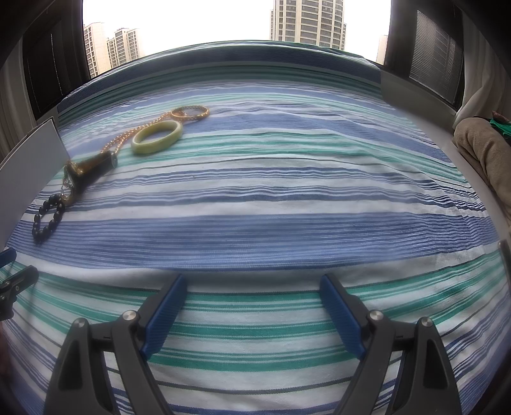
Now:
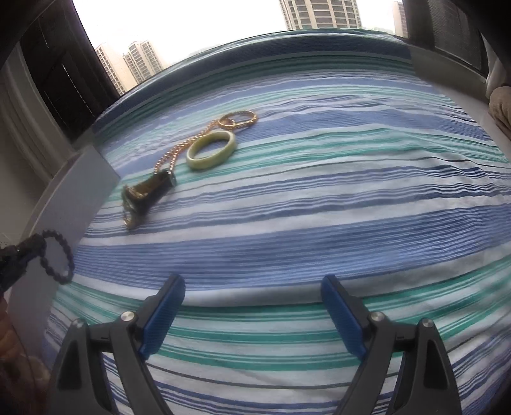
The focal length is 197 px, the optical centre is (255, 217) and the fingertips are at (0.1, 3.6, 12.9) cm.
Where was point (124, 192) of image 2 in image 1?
[66, 167]
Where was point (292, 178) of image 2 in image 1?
[226, 167]
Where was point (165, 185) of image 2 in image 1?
[106, 165]
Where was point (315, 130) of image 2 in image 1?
[261, 128]
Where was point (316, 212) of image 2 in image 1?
[246, 200]
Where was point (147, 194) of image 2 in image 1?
[87, 171]
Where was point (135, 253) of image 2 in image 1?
[65, 230]
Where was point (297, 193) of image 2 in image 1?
[229, 182]
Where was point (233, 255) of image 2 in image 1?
[153, 236]
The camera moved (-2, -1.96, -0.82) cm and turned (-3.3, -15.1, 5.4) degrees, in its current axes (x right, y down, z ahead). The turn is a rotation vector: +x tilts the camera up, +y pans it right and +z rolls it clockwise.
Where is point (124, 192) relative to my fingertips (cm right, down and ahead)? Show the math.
In image 1: (66, 167)
Lens distortion: too large to triangulate
Estimated depth: about 21.4 cm
Right of the camera: about -17.1 cm
Down from the camera: about -3.2 cm
Offset = (right, down, depth) - fingertips = (-17.1, -3.2, 21.4) - (0.1, 3.6, 12.9) = (-17.2, -6.8, 8.5) cm
Between the fingers? no
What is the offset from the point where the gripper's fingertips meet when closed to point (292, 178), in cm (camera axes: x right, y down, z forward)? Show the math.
In image 1: (226, 167)
Lens distortion: small
Corrected for the turn = (226, 167) rotated by (3.3, 15.1, -5.4) degrees = (273, 156)
Shift in y = 156 - 178 = -22 px
Pixels from centre = 156 - 217 = -61 px
Depth = (focal length * move down - pixels from centre * move ahead) / shift = (197 * (-1.96) - (-61) * (-0.82)) / (-22) = (-386.12 - 50.02) / (-22) = -436.14 / (-22) = 19.8 cm
Right of the camera = (x - centre x) * depth / focal length = (292 - 255) * 19.8 / 197 = 3.7 cm
Down from the camera = (y - centre y) * depth / focal length = (178 - 217) * 19.8 / 197 = -3.9 cm
Offset = (right, down, depth) - fingertips = (3.7, -3.9, 19.8) - (0.1, 3.6, 12.9) = (3.6, -7.5, 6.9) cm
Between the fingers? no
